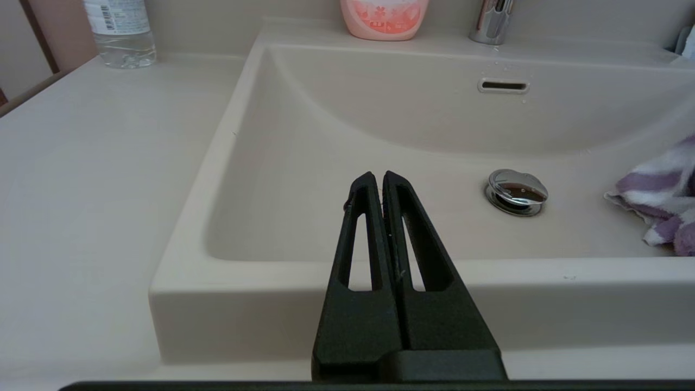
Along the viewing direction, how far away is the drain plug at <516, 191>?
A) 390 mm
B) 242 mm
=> A
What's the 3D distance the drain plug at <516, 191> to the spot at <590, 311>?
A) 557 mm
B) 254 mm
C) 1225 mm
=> B
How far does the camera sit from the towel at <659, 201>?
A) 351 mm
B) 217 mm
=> A
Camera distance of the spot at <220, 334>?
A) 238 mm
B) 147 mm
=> B
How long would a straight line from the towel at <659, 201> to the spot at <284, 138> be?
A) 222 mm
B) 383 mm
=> B
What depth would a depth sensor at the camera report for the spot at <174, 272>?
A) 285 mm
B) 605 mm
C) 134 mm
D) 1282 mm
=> C
